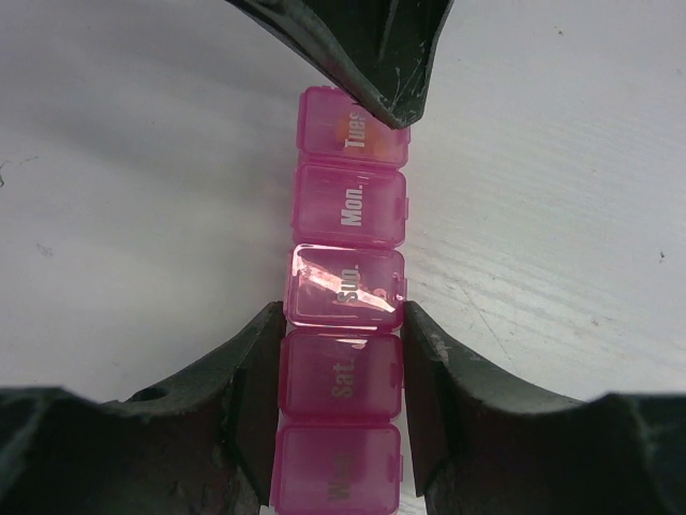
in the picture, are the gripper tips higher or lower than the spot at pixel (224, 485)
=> The gripper tips are higher in the picture.
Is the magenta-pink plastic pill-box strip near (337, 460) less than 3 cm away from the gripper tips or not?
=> no
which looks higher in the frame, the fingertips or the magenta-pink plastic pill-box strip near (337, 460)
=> In the frame, the fingertips appear higher than the magenta-pink plastic pill-box strip near (337, 460).
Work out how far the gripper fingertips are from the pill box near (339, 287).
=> Around 1.8 cm, I'd say.
